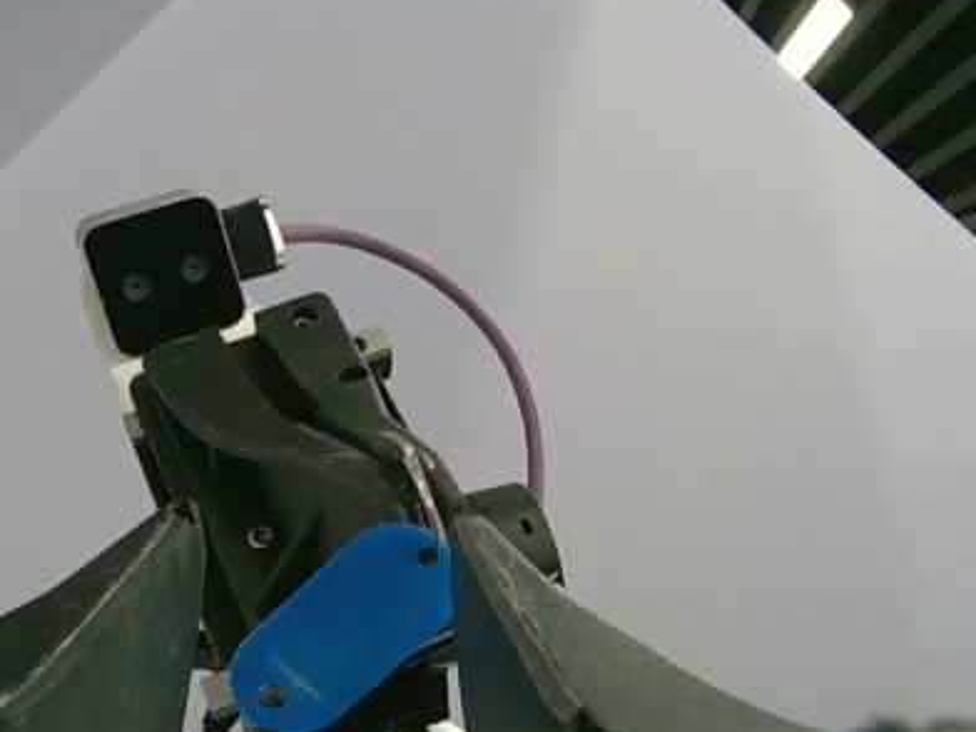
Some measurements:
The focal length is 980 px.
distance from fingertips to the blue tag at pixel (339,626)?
About 2.1 cm straight-line.
